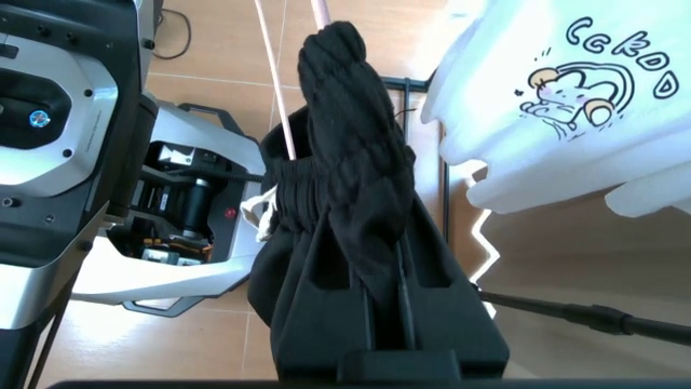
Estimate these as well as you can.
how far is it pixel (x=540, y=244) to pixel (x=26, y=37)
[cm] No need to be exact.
118 cm.
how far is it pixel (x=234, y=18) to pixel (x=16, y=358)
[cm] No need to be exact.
140 cm.
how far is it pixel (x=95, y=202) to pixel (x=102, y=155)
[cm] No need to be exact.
5 cm.
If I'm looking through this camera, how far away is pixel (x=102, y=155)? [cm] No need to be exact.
34 cm.
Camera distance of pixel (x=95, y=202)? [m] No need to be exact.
0.34 m.
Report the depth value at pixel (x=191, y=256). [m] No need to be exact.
1.04 m.
